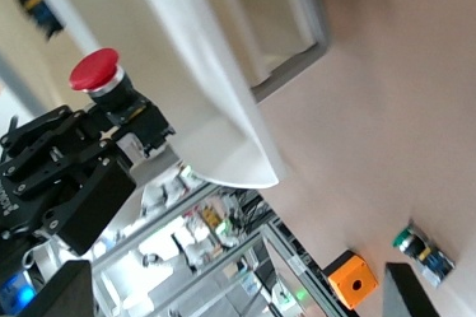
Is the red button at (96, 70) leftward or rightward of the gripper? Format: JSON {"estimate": "left"}
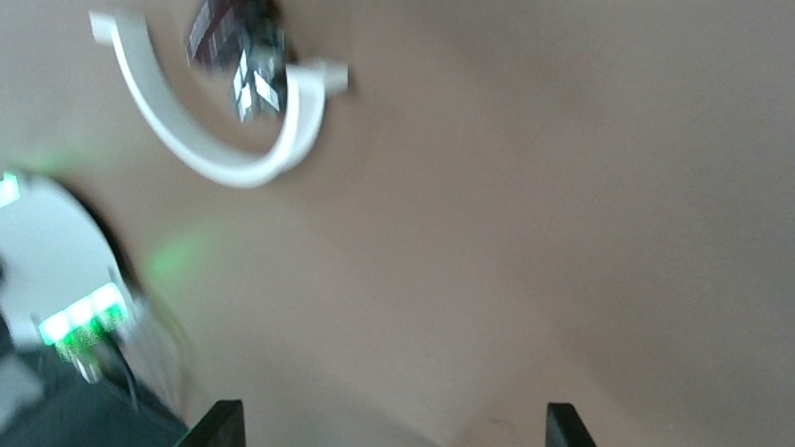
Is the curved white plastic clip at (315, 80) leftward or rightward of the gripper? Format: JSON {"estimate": "left"}
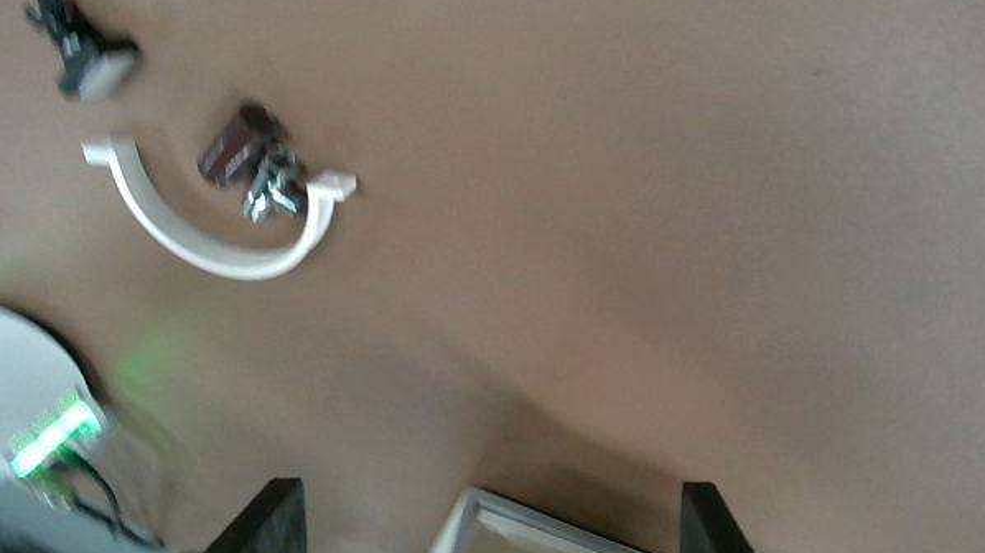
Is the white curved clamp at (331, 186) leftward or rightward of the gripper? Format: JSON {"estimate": "left"}
